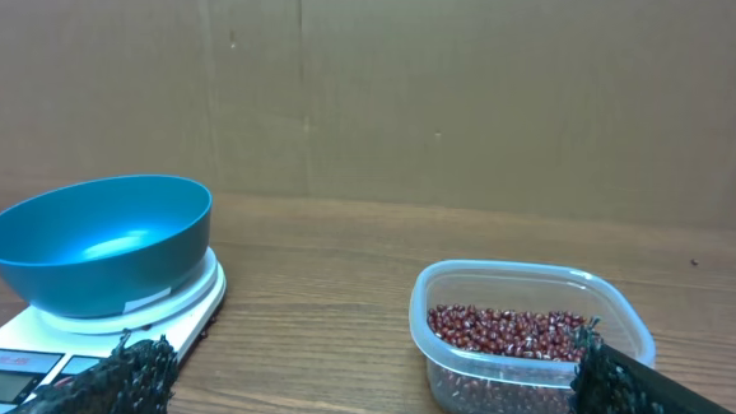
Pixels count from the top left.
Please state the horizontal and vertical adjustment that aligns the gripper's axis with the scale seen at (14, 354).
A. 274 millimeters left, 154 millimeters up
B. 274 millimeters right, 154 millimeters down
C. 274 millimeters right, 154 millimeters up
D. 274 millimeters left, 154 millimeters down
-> D
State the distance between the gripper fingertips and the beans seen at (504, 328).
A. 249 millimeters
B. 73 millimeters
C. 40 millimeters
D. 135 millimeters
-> A
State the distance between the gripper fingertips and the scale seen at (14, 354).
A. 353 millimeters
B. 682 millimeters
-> A
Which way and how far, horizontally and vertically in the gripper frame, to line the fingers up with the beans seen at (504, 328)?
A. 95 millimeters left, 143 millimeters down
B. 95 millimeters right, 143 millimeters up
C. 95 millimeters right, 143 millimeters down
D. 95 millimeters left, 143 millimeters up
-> C
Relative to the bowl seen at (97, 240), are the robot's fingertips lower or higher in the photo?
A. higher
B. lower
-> B
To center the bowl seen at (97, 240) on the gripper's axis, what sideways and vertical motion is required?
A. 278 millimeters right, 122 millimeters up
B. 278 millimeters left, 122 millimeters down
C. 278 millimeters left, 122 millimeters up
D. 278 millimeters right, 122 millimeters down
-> B
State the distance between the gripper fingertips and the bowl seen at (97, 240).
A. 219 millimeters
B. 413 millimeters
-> B
